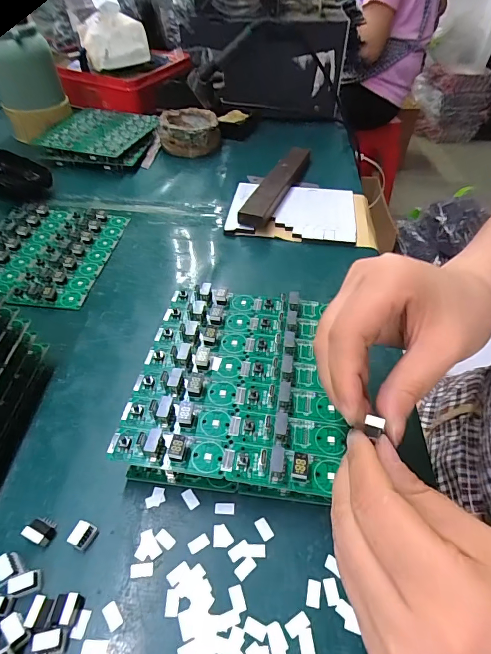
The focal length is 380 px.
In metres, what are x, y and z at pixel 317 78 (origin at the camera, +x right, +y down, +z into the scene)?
(0.111, -0.382, 0.588)

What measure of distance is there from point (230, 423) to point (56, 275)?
0.234 metres

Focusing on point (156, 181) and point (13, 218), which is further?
point (156, 181)

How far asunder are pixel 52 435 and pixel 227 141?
49.3cm

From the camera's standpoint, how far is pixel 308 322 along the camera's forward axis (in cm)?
29.0

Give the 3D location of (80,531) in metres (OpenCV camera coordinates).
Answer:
(-0.089, 0.110, 0.206)

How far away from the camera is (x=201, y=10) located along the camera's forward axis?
1.738 feet

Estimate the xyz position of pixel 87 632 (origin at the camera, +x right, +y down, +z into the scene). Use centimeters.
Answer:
(-7.6, 14.8, 18.5)

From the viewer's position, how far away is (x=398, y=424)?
0.571 feet

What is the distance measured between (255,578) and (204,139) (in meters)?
0.515

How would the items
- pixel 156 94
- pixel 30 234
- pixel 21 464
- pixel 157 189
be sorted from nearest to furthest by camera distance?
pixel 21 464 → pixel 30 234 → pixel 157 189 → pixel 156 94

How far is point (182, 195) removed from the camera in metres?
0.476

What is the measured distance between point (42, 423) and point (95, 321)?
0.099 metres

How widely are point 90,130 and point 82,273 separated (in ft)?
0.946

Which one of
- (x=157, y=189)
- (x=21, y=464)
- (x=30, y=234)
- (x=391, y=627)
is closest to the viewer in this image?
(x=391, y=627)

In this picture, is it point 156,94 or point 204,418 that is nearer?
point 204,418

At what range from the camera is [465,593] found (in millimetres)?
111

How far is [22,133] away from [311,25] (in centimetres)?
44.2

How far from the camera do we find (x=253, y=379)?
0.834 ft

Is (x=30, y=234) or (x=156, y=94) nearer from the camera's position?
(x=30, y=234)

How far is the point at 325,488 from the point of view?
20.6 centimetres

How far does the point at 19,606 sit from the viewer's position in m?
0.190

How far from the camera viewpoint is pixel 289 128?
0.628 m
